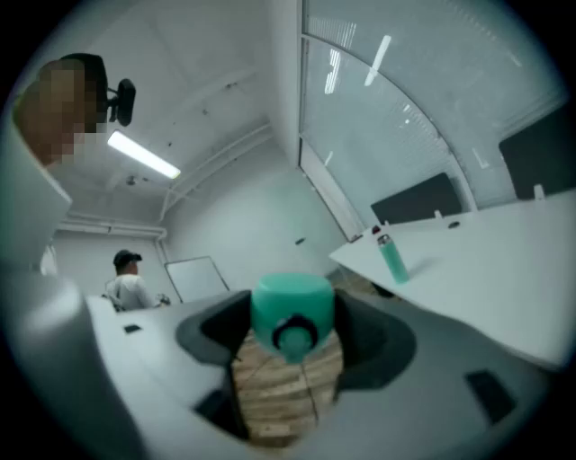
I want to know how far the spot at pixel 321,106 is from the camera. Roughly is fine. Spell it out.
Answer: one hundred four centimetres
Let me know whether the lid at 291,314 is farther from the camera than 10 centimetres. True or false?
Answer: false
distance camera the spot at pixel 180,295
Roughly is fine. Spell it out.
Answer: one hundred fifty-nine centimetres
